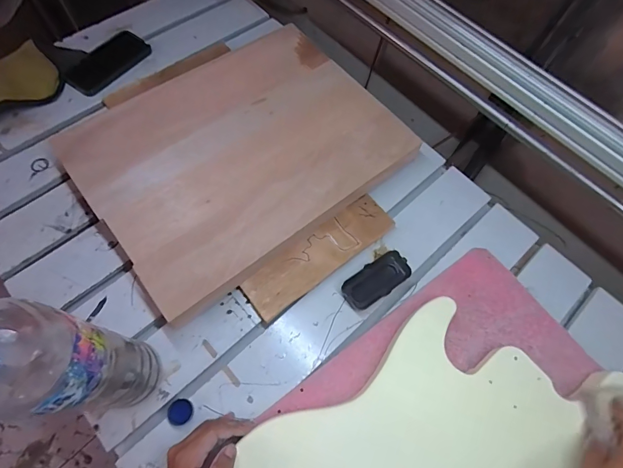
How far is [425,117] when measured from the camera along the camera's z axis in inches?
34.19

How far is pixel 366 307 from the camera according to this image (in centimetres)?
54.2

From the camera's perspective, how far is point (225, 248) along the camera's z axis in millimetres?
504

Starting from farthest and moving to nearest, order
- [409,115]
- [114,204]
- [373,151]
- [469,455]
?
[409,115]
[373,151]
[114,204]
[469,455]

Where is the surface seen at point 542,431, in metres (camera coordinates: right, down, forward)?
(0.280, 0.240, 0.436)

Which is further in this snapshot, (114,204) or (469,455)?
(114,204)

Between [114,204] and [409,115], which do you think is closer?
[114,204]

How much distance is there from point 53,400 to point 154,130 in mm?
411

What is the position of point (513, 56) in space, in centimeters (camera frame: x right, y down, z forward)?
(27.4, -24.0, 48.7)

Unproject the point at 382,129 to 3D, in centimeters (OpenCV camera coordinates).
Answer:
(12.1, -17.9, 61.4)

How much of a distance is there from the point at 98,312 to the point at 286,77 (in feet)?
1.602

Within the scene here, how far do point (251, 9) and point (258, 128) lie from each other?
392mm

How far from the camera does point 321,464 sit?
0.438m

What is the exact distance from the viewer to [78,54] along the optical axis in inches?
27.44

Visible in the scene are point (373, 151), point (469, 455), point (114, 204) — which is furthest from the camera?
point (373, 151)

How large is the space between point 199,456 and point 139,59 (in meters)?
0.700

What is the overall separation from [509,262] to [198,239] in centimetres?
50.4

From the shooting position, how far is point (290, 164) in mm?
568

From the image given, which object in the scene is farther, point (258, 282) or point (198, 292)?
point (258, 282)

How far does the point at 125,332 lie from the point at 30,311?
0.270 meters

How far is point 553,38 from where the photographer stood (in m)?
0.527

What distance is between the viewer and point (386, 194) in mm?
634

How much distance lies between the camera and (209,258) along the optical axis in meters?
0.497
